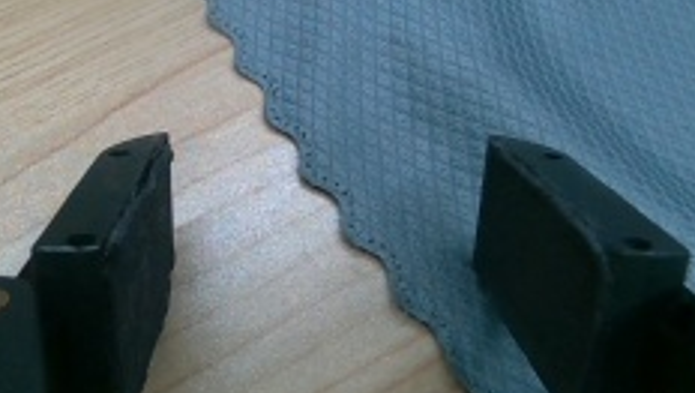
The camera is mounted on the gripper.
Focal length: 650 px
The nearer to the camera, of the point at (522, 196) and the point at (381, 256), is the point at (522, 196).
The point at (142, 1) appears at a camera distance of 131 mm.
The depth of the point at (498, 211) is 91 mm.
